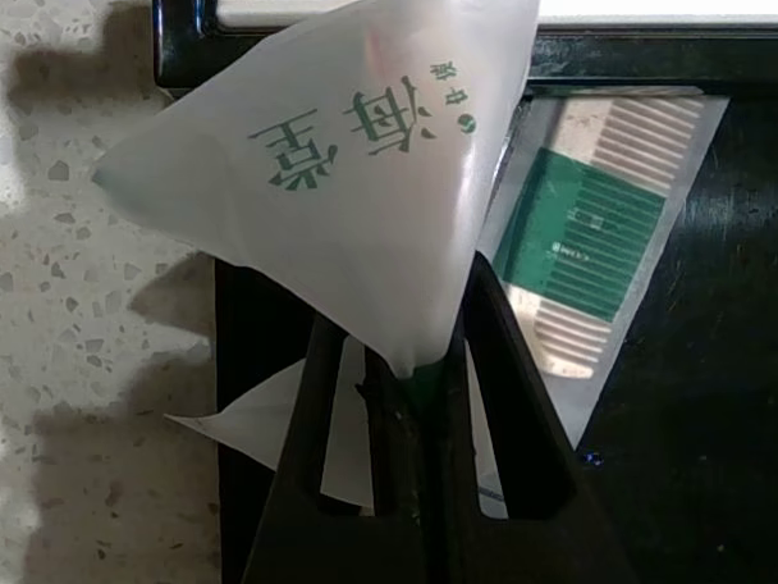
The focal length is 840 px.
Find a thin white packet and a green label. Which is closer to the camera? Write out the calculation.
Thin white packet: pixel (312, 167), depth ~ 9.9 cm
Green label: pixel (585, 218), depth ~ 17.4 cm
Depths: 9.9 < 17.4
Closer to the camera: thin white packet
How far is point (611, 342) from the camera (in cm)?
17.9
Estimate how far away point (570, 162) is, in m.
0.173
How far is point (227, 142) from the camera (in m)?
0.102
